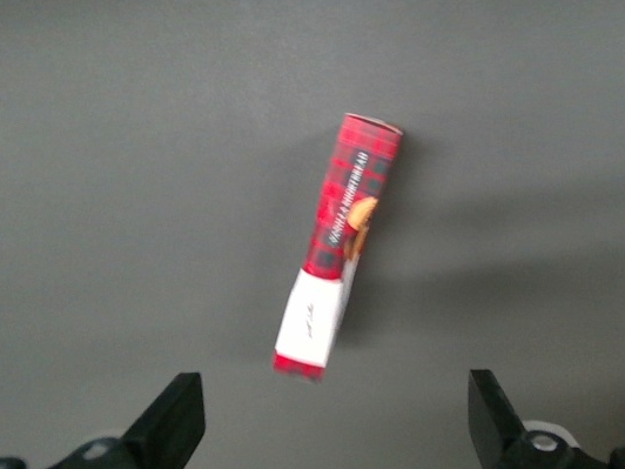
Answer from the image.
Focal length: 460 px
how far is the red cookie box located at (347, 222) in front of gripper along the direction its pointing
In centimetres, please. Number only.

17.2

To line the tool tip up with the red cookie box located at (347, 222), do you move up or down in the image?

up

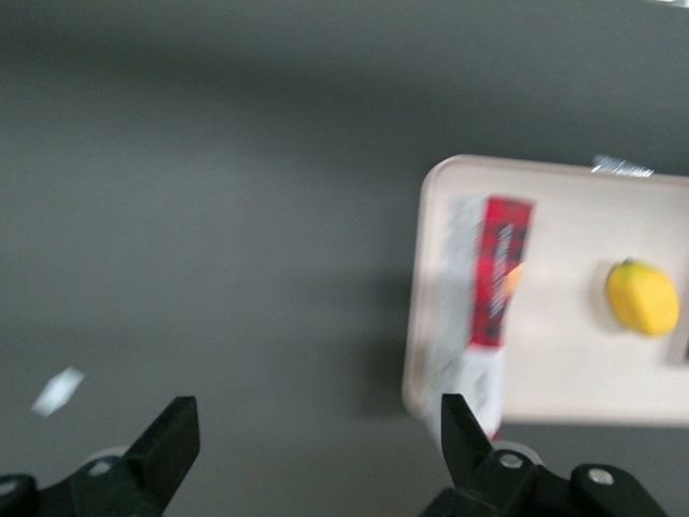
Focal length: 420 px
how far is the box located at (490, 291) in front of gripper along the direction its pointing
In centimetres, please. Number only.

18.0

